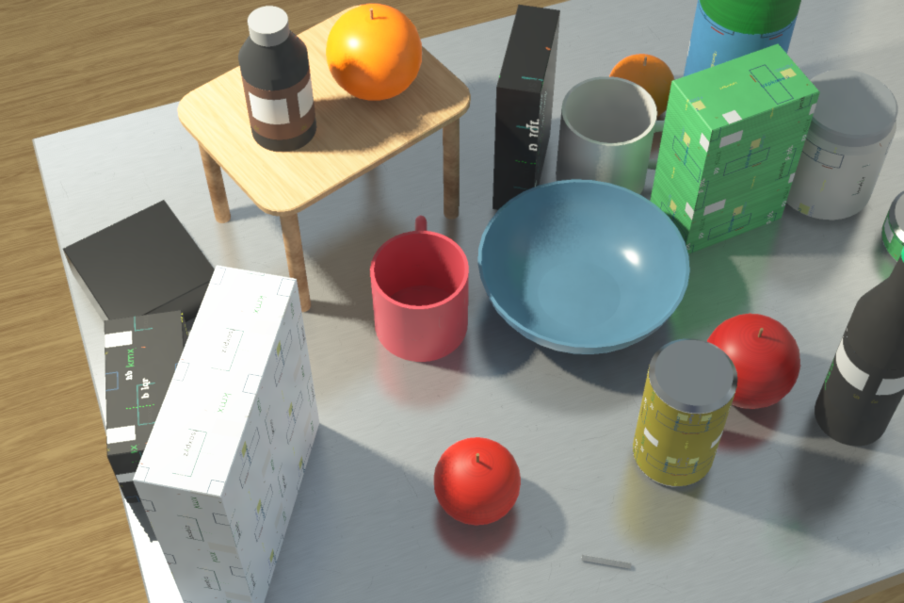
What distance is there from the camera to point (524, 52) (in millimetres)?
1144

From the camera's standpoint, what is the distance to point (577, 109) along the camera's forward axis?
1247mm

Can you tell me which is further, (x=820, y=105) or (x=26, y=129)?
(x=26, y=129)

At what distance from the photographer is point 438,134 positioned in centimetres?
130.7

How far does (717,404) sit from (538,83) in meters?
0.32

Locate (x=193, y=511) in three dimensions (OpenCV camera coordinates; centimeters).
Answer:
(-16.9, 13.7, 88.2)

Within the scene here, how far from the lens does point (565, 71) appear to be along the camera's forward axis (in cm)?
135.6

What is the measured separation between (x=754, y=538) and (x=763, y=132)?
13.09 inches

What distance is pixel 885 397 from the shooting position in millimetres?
1042

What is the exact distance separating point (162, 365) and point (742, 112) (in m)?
0.51

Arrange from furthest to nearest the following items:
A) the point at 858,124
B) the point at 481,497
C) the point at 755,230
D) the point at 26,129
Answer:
the point at 26,129 > the point at 755,230 > the point at 858,124 > the point at 481,497

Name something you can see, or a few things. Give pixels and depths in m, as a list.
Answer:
- box (733, 145): 1.114 m
- jar (844, 145): 1.161 m

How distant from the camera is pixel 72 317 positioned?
6.833 feet

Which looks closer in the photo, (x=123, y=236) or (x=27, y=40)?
(x=123, y=236)

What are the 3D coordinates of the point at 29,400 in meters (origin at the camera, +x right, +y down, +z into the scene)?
(-0.625, 0.147, 1.996)

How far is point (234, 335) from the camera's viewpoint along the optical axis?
927 mm

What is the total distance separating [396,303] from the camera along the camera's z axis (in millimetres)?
1093

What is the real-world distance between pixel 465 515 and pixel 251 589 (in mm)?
169
